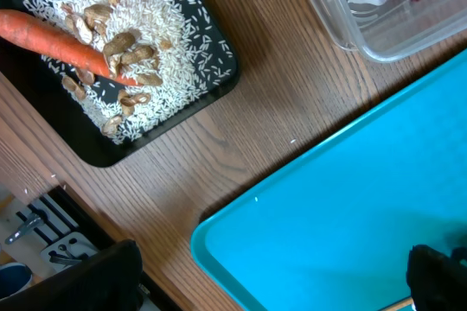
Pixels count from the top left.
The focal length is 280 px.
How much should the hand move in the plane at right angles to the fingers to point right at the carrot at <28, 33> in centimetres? left 21.8; up 6.2
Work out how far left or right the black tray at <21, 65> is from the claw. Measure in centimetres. left 24.9
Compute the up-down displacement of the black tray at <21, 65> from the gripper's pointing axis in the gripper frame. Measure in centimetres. up 3.3
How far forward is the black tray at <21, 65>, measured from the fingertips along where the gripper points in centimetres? 21.3
